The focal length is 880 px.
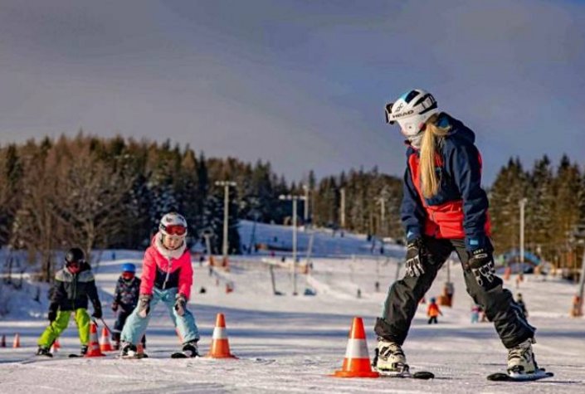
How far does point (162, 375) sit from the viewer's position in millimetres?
7695

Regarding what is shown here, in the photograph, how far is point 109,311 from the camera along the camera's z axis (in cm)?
4128

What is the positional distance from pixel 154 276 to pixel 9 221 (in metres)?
58.7

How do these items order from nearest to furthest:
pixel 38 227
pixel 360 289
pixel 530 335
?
pixel 530 335 < pixel 38 227 < pixel 360 289

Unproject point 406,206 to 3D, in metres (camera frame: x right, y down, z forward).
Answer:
(0.96, 0.08, 7.44)

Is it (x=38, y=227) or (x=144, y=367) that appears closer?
(x=144, y=367)

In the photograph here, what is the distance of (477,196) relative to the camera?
22.3 ft

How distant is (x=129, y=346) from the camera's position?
1087 cm

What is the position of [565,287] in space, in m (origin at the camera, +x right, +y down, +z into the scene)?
(22.93, 7.60, 73.69)

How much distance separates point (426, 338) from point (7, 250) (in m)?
57.7

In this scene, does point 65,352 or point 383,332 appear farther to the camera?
point 65,352

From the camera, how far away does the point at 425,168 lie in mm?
7121

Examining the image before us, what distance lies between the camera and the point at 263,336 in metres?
25.2

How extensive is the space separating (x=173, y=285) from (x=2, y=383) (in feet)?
13.1

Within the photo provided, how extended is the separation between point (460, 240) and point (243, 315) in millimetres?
34097

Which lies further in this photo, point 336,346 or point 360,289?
point 360,289

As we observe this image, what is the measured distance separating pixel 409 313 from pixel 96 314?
25.4ft

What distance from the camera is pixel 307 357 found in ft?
40.6

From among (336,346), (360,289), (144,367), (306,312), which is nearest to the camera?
(144,367)

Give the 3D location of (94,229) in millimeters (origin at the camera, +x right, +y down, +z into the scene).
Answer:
(-14396, 2349, 63688)

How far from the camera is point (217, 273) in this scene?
74.2 m

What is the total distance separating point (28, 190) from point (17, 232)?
12.9ft

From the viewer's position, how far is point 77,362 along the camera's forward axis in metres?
9.48
